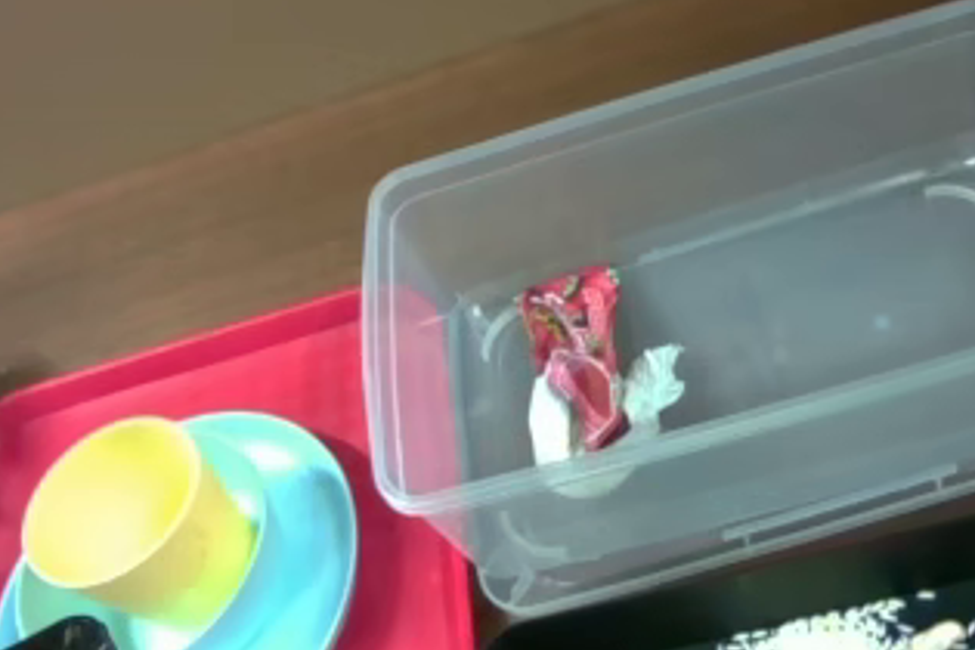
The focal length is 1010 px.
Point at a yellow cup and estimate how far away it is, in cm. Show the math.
Position in the image: (137, 530)
Edge pixels: (41, 477), (248, 552)
Size in pixels = √((248 - 41)² + (552 - 477)²) = 220 px
True size ≈ 9.2 cm
Distance = focal length × true size / size in pixels = 1010 × 9.2 / 220 = 42.2 cm
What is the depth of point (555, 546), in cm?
41.7
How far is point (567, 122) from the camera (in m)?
0.47
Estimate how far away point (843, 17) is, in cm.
62.6
